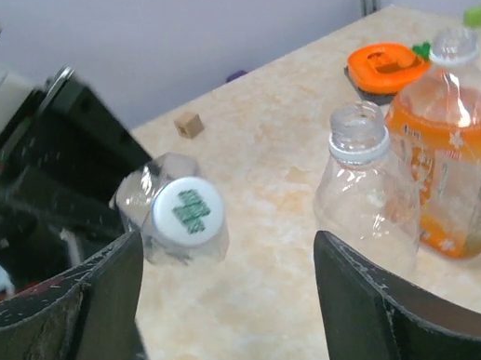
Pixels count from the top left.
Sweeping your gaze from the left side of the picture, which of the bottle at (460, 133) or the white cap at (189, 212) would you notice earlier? the white cap
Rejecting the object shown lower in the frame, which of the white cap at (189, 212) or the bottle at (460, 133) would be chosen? the bottle
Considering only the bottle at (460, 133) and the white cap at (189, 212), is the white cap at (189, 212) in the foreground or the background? the foreground
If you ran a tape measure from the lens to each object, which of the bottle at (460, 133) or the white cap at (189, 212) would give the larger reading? the bottle
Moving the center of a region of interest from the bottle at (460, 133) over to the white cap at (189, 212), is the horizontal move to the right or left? left
